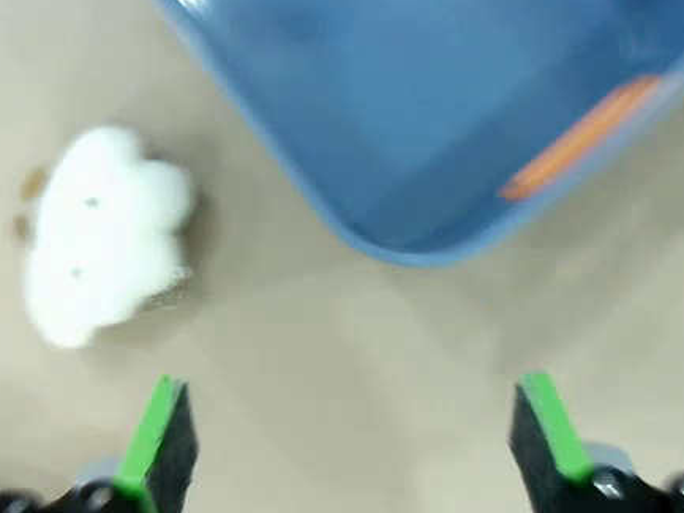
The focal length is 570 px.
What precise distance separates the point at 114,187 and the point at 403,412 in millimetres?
173

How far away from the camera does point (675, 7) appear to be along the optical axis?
0.703 feet

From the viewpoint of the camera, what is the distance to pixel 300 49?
0.270 metres

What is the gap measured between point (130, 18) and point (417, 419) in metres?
0.261

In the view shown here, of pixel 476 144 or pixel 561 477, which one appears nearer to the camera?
pixel 561 477

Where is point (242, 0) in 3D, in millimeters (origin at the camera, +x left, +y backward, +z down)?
(51, -272, -131)

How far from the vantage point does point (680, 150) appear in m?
0.268

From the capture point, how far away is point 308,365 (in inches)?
10.80

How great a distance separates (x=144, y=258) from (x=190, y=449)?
0.134 metres

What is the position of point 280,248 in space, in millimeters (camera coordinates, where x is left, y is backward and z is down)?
(30, -275, -4)

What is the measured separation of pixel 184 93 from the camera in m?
0.279

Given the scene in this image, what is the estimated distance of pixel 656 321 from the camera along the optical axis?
26.9cm

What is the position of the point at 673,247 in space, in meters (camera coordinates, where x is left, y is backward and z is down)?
(-0.176, -0.269, -0.003)

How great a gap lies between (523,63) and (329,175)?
0.113 meters

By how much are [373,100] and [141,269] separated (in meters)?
0.135

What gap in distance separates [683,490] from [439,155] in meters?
0.203

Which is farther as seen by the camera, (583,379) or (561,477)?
(583,379)

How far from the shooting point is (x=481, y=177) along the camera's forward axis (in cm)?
26.6

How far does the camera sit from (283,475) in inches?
10.77

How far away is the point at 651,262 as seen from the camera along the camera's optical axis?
0.269 m

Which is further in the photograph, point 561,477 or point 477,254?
point 477,254
